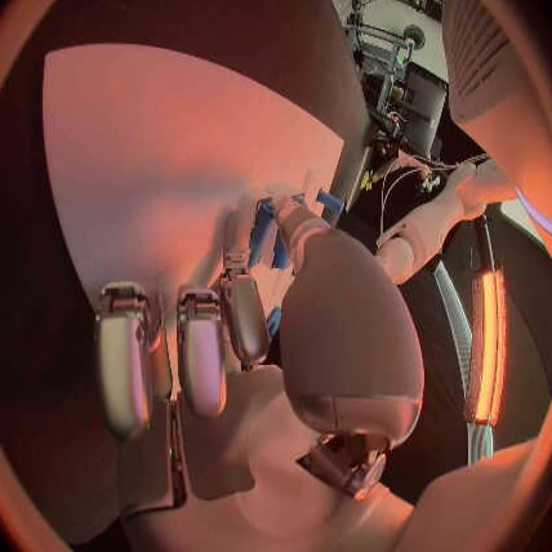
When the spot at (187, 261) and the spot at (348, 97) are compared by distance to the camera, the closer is the spot at (187, 261).
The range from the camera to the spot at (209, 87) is 6.2 cm.
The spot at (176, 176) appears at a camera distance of 7.2 cm.
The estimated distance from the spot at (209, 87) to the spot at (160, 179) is 4.5 cm.
